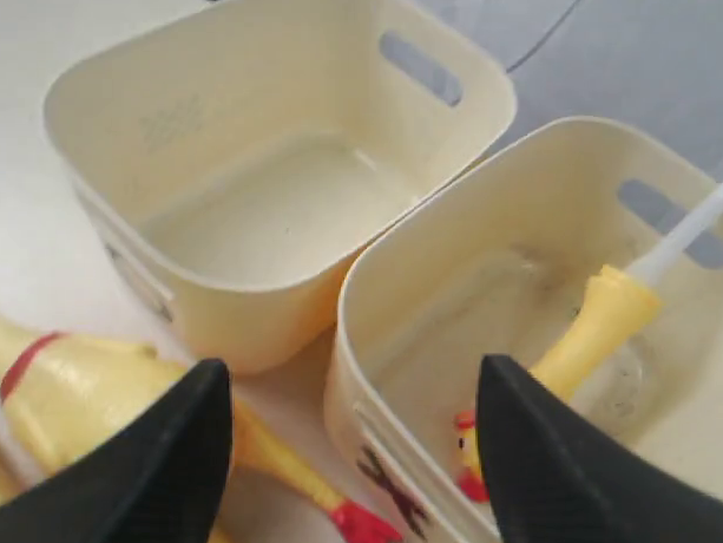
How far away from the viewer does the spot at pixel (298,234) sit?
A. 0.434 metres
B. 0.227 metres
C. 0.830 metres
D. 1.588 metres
A
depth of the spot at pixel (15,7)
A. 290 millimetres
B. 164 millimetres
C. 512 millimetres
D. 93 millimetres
C
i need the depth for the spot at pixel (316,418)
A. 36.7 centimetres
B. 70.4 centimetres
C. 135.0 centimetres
A
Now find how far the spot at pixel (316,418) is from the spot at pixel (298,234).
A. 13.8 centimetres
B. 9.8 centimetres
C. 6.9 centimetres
A
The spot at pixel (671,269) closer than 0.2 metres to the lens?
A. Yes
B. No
B
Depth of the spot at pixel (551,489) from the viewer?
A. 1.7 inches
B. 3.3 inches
B
